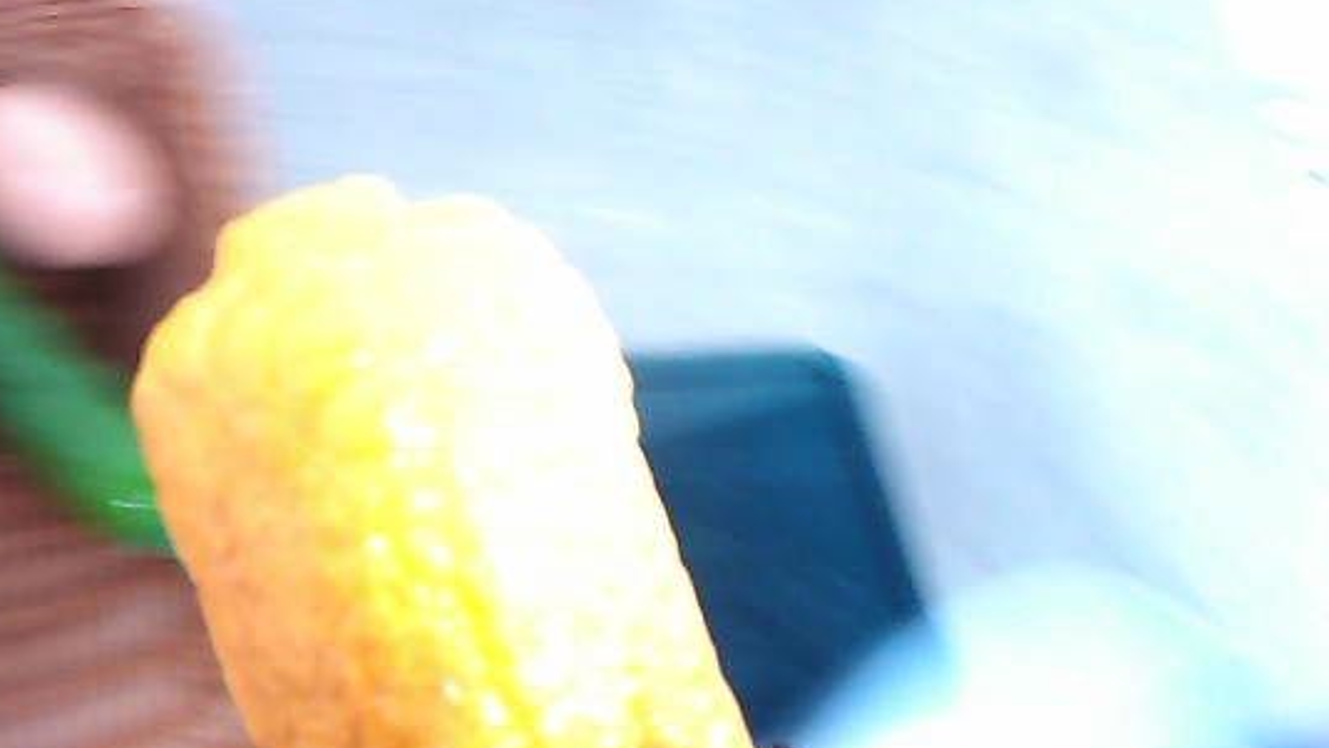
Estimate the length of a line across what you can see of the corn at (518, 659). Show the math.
True span ≈ 4.1 cm
Endpoints: (261, 747), (696, 599)
Span in the image = √((696 − 261)² + (747 − 599)²) = 459 px
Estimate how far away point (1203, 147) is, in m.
0.761
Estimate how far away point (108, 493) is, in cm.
30.1
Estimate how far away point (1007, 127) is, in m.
0.652
